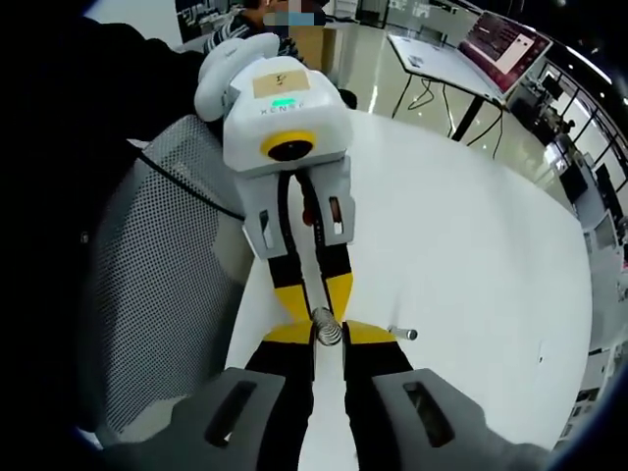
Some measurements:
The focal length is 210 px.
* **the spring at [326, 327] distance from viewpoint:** 12 cm
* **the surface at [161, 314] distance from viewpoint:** 16 cm
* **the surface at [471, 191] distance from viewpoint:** 32 cm
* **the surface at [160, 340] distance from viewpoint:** 15 cm
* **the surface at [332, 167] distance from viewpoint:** 14 cm
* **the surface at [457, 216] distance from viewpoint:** 30 cm
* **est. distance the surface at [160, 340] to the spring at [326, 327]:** 19 cm
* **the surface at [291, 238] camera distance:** 15 cm
